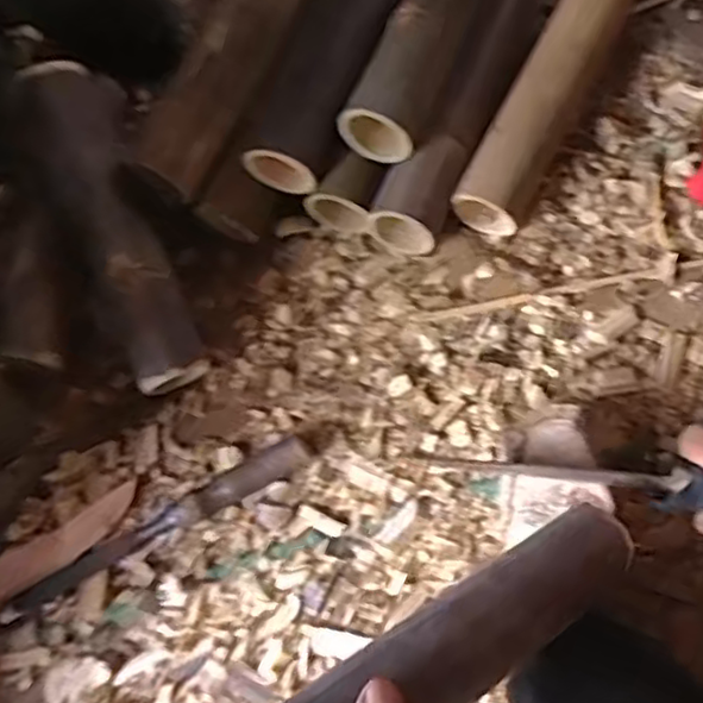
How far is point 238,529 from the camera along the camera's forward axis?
60.6 centimetres

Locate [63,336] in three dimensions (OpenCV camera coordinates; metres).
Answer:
(-0.217, -0.011, 0.650)

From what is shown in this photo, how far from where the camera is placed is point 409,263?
648 millimetres

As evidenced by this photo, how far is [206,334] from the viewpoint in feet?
2.180

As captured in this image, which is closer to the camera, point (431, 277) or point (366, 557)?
point (366, 557)

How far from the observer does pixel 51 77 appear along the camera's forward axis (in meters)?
0.641

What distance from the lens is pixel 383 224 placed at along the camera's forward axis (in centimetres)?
63.8

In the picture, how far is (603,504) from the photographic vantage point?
0.505 meters

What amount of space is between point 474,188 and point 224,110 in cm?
20.3

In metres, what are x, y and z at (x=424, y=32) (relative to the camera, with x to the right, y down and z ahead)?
(0.059, -0.248, 0.617)

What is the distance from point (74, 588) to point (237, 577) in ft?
0.394

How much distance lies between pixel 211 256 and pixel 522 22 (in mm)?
359

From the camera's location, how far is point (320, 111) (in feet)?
2.087

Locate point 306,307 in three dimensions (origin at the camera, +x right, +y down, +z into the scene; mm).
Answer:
(-34, -36, 661)

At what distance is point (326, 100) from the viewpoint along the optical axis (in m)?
0.636

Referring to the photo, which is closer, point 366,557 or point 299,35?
point 366,557

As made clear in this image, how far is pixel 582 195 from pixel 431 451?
9.86 inches

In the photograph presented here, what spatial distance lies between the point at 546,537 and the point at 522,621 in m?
0.054

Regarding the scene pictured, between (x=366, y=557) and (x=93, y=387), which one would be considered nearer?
(x=366, y=557)

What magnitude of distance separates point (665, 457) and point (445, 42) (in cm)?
36.7

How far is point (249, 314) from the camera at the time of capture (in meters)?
0.661
